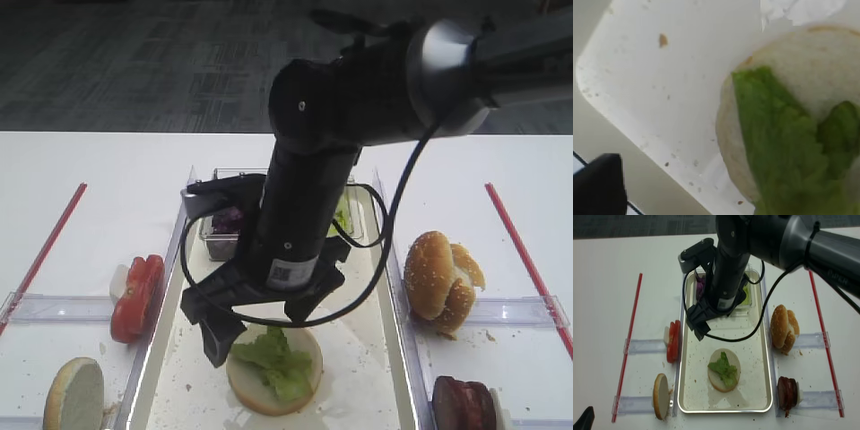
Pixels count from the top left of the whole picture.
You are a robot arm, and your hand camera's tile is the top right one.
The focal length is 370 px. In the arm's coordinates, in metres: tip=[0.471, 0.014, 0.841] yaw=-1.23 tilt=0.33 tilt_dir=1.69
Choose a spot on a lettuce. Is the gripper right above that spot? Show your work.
Lettuce: pixel (790, 161)
Spot straight below the gripper: (772, 152)
Error right in the image ≈ 0.008 m
Error up in the image ≈ -0.003 m
Image right, in the arm's axes = (cos(yaw), sin(yaw)) = (cos(-1.23), sin(-1.23)) = (0.334, -0.942)
Image up, in the arm's axes = (-sin(yaw), cos(yaw)) = (0.942, 0.334)
Move = error right × image right + error up × image up = 0.008 × (0.334, -0.942) + (-0.003) × (0.942, 0.334) = (0.000, -0.009) m
Target = tip + move = (0.471, 0.014) + (0.000, -0.009) = (0.471, 0.005) m
Distance to move = √(0.000² + (-0.009)²) = 0.009 m
Lined up (within 0.02 m)? 0.009 < 0.02, so yes
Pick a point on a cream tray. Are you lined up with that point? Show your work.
Cream tray: pixel (661, 99)
Spot straight below the gripper: (772, 152)
Error right in the image ≈ -0.070 m
Error up in the image ≈ -0.001 m
Image right, in the arm's axes = (cos(yaw), sin(yaw)) = (cos(-1.23), sin(-1.23)) = (0.334, -0.942)
Image up, in the arm's axes = (-sin(yaw), cos(yaw)) = (0.942, 0.334)
Move = error right × image right + error up × image up = -0.070 × (0.334, -0.942) + (-0.001) × (0.942, 0.334) = (-0.024, 0.066) m
Target = tip + move = (0.471, 0.014) + (-0.024, 0.066) = (0.447, 0.080) m
Distance to move = √((-0.024)² + 0.066²) = 0.070 m
Lined up (within 0.02 m)? 0.070 ≥ 0.02, so no
